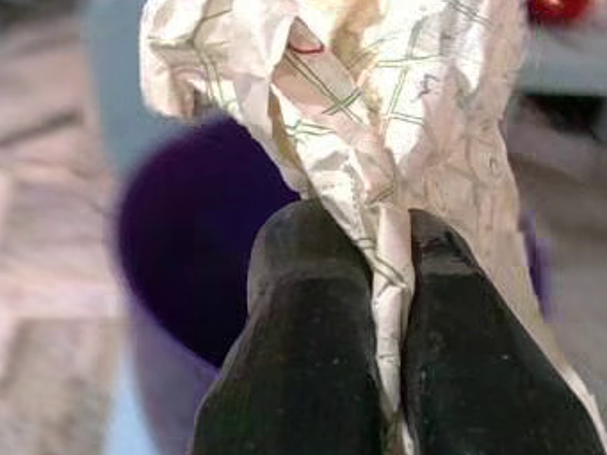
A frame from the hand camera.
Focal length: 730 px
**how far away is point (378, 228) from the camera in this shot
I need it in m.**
0.074

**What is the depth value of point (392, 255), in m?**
0.072

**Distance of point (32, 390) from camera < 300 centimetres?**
yep

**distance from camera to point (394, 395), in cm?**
7.0

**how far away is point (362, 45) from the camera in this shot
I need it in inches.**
3.9

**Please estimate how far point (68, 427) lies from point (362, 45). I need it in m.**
1.003

